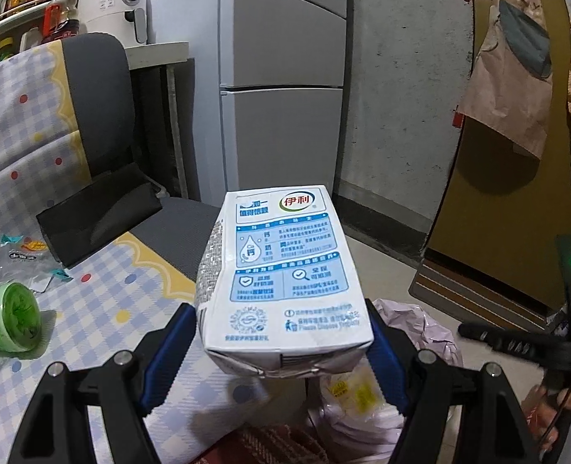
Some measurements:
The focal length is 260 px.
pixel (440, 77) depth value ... 632 millimetres
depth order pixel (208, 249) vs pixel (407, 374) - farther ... pixel (208, 249)
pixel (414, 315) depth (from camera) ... 433 millimetres
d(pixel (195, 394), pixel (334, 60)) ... 891 millimetres
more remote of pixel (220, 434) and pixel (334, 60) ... pixel (334, 60)
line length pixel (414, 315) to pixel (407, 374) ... 441 millimetres
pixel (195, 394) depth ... 148 millimetres
